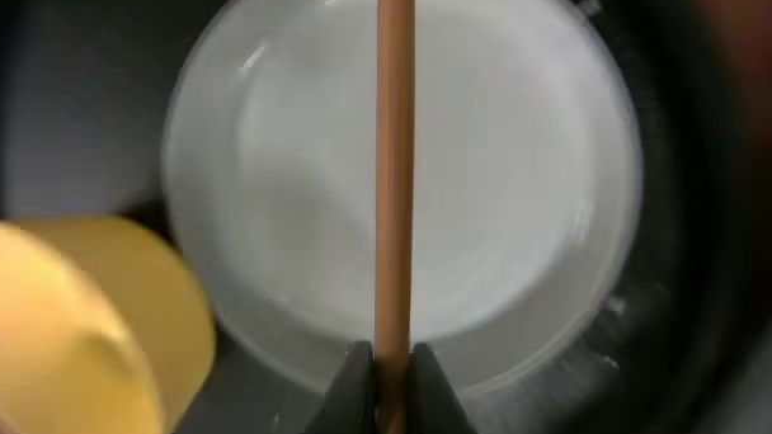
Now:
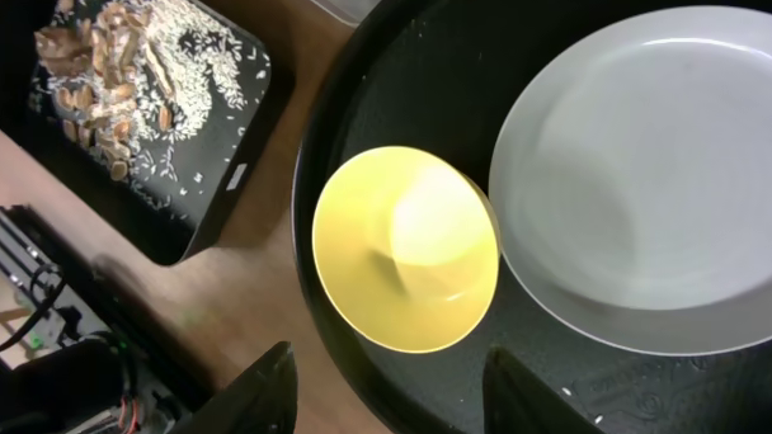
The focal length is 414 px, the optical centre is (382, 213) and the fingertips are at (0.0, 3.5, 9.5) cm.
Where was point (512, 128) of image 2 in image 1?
[187, 144]
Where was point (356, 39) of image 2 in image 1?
out of view
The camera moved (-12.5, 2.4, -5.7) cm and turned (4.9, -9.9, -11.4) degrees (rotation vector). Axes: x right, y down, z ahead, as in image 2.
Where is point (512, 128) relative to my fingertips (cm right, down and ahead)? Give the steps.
Same point in image 1: (187, 144)
Lens distortion: small
Without the rotation = (187, 144) rotated by (-4.9, 9.9, 11.4) degrees = (283, 155)
Parallax in x = 283 - 512 = -229 px
Pixels from centre = 283 - 382 = -99 px
Depth = (focal length * move right - pixels from centre * move ahead) / parallax = (414 * (-12.5) - (-99) * (-5.7)) / (-229) = (-5175 - 564.3) / (-229) = -5739.3 / (-229) = 25.1 cm
Right of the camera = (x - centre x) * depth / focal length = (512 - 382) * 25.1 / 414 = 7.9 cm
Down from the camera = (y - centre y) * depth / focal length = (128 - 213) * 25.1 / 414 = -5.2 cm
From the fingertips = (right, down, depth) - fingertips = (7.9, -5.2, 25.1) - (0.0, 3.5, 9.5) = (7.9, -8.7, 15.6) cm
Would the fingertips close on that exact spot? no
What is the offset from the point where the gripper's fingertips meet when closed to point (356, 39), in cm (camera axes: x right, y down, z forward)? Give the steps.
Same point in image 1: out of view, so can't triangulate
Estimated depth ≈ 27.1 cm
Right of the camera = (x - centre x) * depth / focal length = (356 - 382) * 27.1 / 414 = -1.7 cm
Down from the camera = (y - centre y) * depth / focal length = (39 - 213) * 27.1 / 414 = -11.4 cm
From the fingertips = (right, down, depth) - fingertips = (-1.7, -11.4, 27.1) - (0.0, 3.5, 9.5) = (-1.7, -14.9, 17.6) cm
Would the fingertips close on that exact spot? no
